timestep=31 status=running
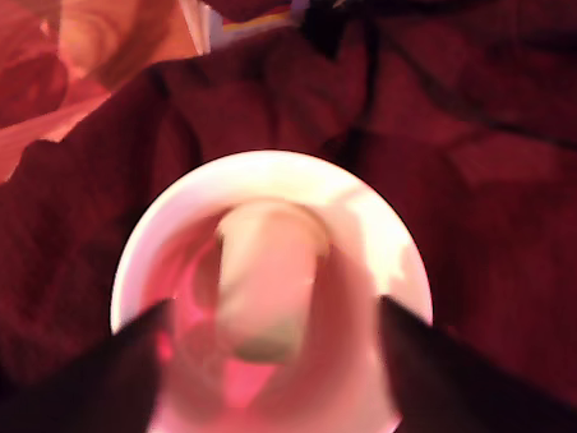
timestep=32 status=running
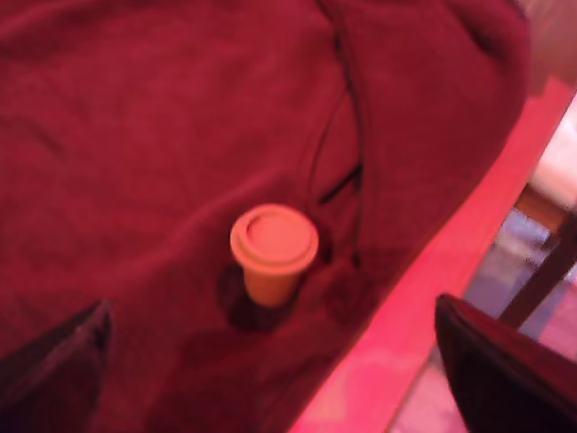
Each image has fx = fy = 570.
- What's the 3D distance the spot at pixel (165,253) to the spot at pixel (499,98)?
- 189 mm
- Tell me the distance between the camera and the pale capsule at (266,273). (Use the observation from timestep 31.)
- 172 mm
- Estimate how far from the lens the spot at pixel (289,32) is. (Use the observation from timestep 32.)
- 332 mm
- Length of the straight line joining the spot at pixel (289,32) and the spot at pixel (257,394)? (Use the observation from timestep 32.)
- 216 mm
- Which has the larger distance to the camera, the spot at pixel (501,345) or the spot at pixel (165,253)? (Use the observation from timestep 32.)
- The spot at pixel (165,253)
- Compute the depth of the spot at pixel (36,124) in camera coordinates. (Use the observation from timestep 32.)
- 260 mm
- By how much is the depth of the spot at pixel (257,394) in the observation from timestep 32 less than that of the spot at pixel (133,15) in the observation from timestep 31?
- 52 mm
